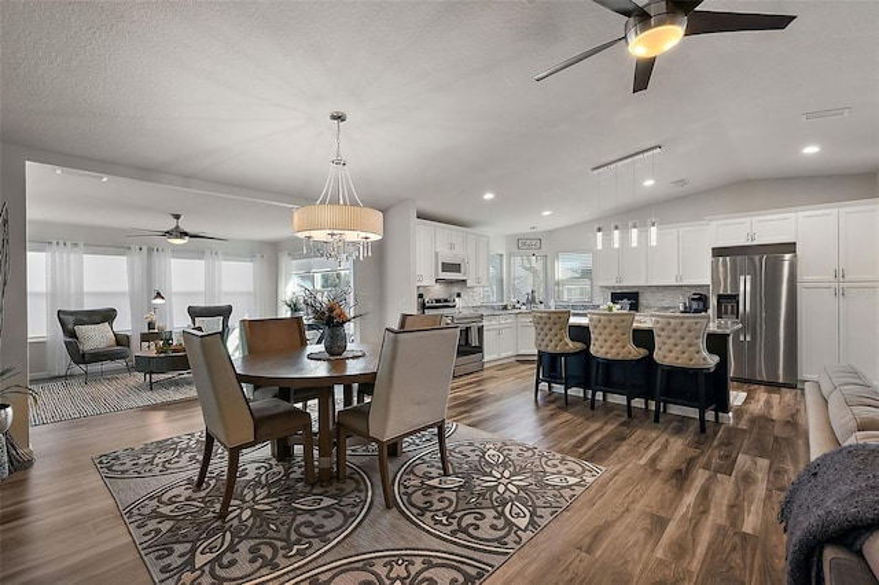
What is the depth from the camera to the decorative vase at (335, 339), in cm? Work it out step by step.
Edge pixels: (335, 325), (335, 356)
True size across the view ≈ 22.9 cm
Size in the image = 356 - 325 = 31 px
Focal length ≈ 400 px
Depth = focal length × true size / size in the image = 400 × 22.9 / 31 = 295.5 cm
